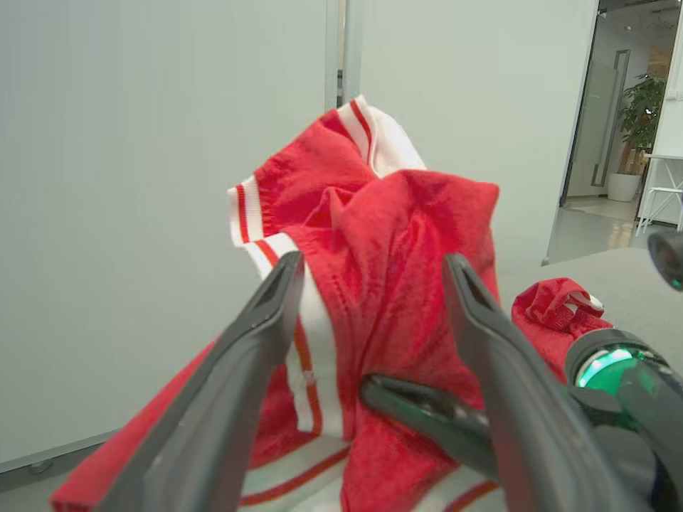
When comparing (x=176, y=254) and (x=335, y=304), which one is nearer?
(x=335, y=304)

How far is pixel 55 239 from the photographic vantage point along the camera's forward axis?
1.867ft

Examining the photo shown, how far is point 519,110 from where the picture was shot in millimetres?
1053

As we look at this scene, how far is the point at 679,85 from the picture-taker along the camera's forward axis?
2.64m

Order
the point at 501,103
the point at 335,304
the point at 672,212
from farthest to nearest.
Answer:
the point at 672,212 → the point at 501,103 → the point at 335,304

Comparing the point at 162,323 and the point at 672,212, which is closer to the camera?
the point at 162,323

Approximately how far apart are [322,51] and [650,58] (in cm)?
493.8

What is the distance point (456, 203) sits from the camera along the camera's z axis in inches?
4.73

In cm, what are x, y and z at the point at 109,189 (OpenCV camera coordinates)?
(-38.2, -11.1, 58.7)

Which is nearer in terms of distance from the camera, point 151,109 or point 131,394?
point 151,109

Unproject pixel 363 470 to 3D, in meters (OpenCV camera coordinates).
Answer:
(0.007, 0.067, 0.110)

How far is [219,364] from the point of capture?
0.07 m

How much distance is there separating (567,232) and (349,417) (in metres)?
3.36

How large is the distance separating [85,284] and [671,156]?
4.09 metres

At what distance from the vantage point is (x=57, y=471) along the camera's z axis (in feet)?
2.26

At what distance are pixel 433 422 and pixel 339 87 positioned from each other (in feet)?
2.52

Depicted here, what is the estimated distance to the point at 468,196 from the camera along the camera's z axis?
12.0 cm

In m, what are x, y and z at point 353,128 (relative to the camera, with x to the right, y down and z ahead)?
(0.006, -0.061, 0.164)

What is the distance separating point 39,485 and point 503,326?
940 mm

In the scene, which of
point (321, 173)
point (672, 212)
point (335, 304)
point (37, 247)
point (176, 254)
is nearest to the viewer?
point (335, 304)

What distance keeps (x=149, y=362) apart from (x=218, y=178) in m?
0.38

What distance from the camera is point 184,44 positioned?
22.77 inches

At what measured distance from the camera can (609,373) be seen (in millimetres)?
144
